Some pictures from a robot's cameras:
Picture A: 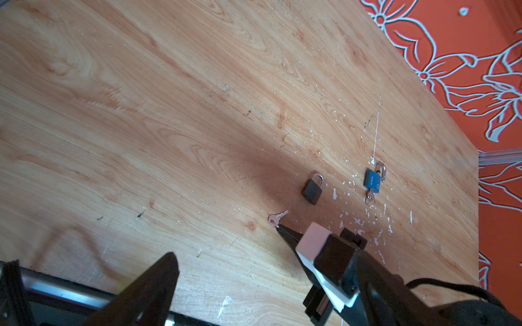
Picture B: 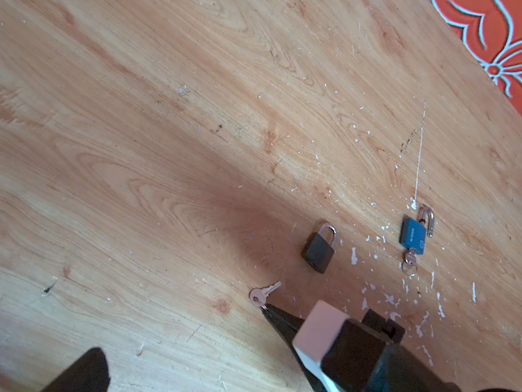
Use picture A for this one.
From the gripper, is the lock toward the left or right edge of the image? Right
